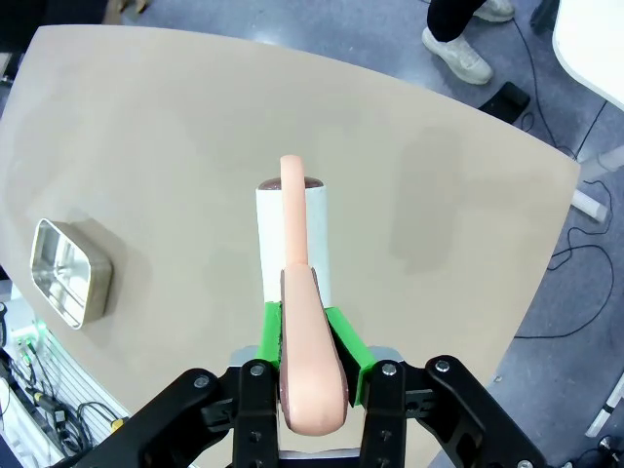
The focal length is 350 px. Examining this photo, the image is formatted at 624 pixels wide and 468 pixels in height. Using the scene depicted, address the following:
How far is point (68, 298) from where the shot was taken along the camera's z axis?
1.644ft

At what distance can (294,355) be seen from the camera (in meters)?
0.110

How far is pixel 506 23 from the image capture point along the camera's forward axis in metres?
1.066

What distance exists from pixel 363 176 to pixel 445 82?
103.3 cm

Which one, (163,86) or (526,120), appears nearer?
(163,86)

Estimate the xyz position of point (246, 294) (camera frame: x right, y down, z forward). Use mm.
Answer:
(-82, 67, 418)

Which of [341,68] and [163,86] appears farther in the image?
[163,86]

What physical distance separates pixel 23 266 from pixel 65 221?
8.37 inches

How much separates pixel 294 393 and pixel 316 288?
0.192 ft

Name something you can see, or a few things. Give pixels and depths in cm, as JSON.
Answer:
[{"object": "roll", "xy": [293, 244], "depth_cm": 17.3}]

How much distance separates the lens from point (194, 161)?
0.441 metres

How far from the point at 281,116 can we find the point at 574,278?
1.194 m

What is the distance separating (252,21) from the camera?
54.50 inches

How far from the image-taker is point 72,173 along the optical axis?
1.714 ft

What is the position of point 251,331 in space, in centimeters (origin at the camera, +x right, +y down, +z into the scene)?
(-7.6, 11.2, 41.7)

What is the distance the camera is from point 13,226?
601 mm

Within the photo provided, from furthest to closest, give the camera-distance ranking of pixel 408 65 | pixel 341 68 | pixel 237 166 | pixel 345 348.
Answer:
pixel 408 65, pixel 237 166, pixel 341 68, pixel 345 348

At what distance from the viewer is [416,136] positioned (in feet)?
1.184
